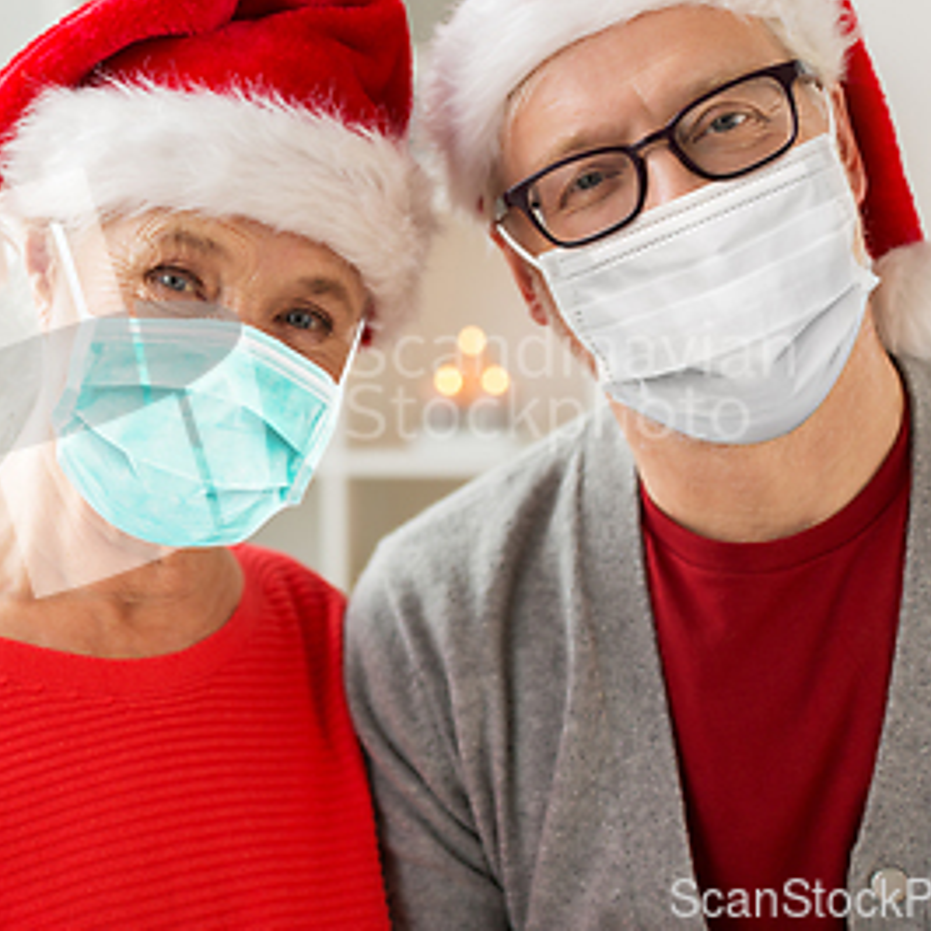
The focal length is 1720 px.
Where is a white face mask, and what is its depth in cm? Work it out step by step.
Position in the image: (726, 299)
Edge pixels: (596, 362), (855, 236)
Size in the image = √((855 - 596)² + (362 - 236)²) = 288 px
True size ≈ 12.0 cm
Depth = focal length × true size / size in the image = 1720 × 12.0 / 288 = 71.7 cm
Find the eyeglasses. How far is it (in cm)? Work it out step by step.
Position in the image: (691, 138)
Edge pixels: (498, 222), (806, 75)
Size in the image = √((806 - 498)² + (222 - 75)²) = 341 px
True size ≈ 14.6 cm
Depth = focal length × true size / size in the image = 1720 × 14.6 / 341 = 73.6 cm
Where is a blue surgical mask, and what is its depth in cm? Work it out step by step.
Position in the image: (190, 425)
Edge pixels: (61, 400), (323, 449)
Size in the image = √((323 - 61)² + (449 - 400)²) = 267 px
True size ≈ 10.6 cm
Depth = focal length × true size / size in the image = 1720 × 10.6 / 267 = 68.3 cm
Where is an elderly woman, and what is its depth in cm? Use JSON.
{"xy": [106, 516], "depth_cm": 69.2}
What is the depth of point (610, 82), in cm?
73.6
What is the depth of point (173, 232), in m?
0.70
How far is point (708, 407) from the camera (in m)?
0.73
